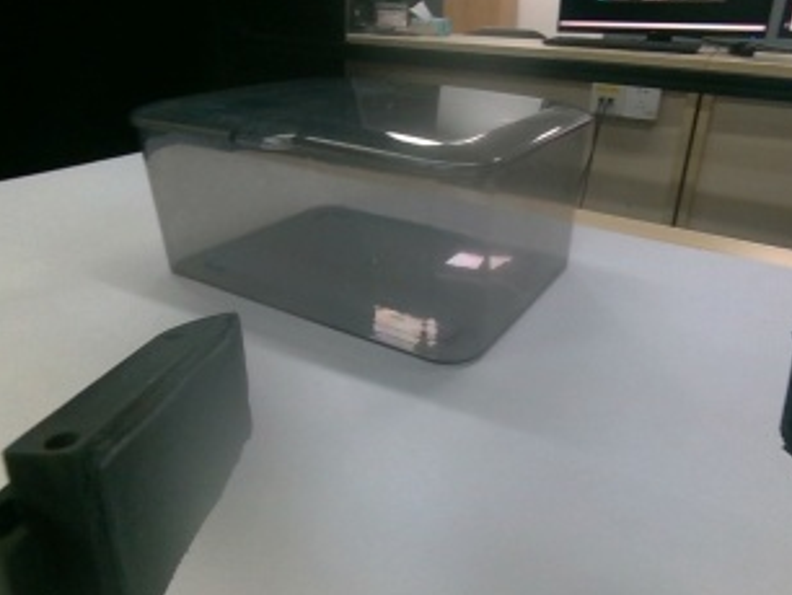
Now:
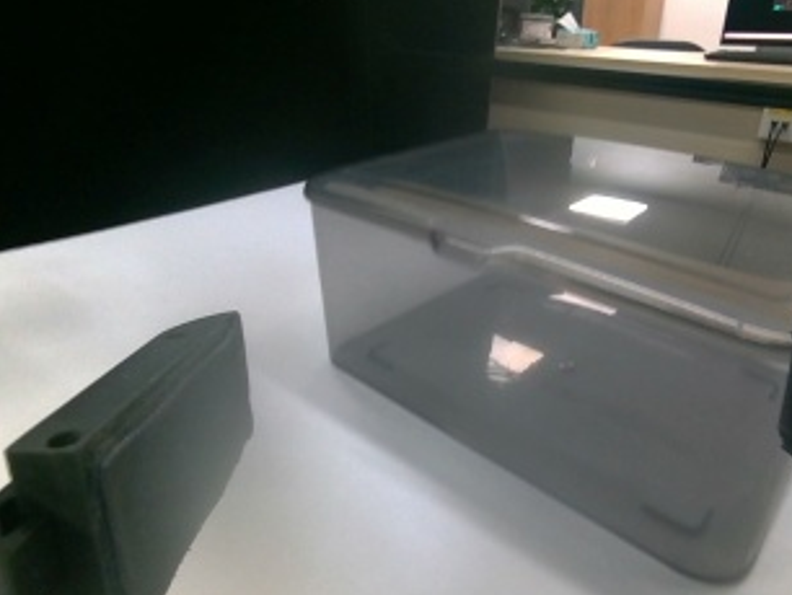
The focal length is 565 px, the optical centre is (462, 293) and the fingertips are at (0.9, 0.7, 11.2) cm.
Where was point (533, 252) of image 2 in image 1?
[300, 137]
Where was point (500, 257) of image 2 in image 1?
[275, 140]
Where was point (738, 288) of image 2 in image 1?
[444, 146]
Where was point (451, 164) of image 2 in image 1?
[260, 94]
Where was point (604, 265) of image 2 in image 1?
[351, 140]
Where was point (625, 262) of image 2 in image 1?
[367, 138]
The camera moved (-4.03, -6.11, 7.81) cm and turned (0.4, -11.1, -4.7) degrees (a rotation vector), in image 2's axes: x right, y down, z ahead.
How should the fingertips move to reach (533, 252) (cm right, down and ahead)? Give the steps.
In image 1: (300, 137)
Lens distortion: small
Without the rotation = (300, 137) rotated by (-0.4, 11.1, 4.7) degrees = (426, 138)
Parallax in y = 138 - 252 = -114 px
Pixels from centre = 138 - 293 = -155 px
Depth = (focal length * move down - pixels from centre * move ahead) / parallax = (565 * (-6.11) - (-155) * 7.81) / (-114) = (-3452.15 - (-1210.55)) / (-114) = -2241.6 / (-114) = 19.7 cm
Right of the camera = (x - centre x) * depth / focal length = (533 - 462) * 19.7 / 565 = 2.5 cm
Down from the camera = (y - centre y) * depth / focal length = (252 - 293) * 19.7 / 565 = -1.4 cm
From the fingertips = (right, down, depth) - fingertips = (2.5, -1.4, 19.7) - (0.9, 0.7, 11.2) = (1.6, -2.1, 8.5) cm
Between the fingers? no
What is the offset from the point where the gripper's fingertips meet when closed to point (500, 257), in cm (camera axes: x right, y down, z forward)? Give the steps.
In image 1: (275, 140)
Lens distortion: small
Without the rotation = (275, 140) rotated by (-0.4, 11.1, 4.7) degrees = (403, 141)
Parallax in y = 141 - 257 = -116 px
Pixels from centre = 141 - 293 = -152 px
Depth = (focal length * move down - pixels from centre * move ahead) / parallax = (565 * (-6.11) - (-152) * 7.81) / (-116) = (-3452.15 - (-1187.12)) / (-116) = -2265.03 / (-116) = 19.5 cm
Right of the camera = (x - centre x) * depth / focal length = (500 - 462) * 19.5 / 565 = 1.3 cm
Down from the camera = (y - centre y) * depth / focal length = (257 - 293) * 19.5 / 565 = -1.2 cm
From the fingertips = (right, down, depth) - fingertips = (1.3, -1.2, 19.5) - (0.9, 0.7, 11.2) = (0.4, -1.9, 8.3) cm
Between the fingers? no
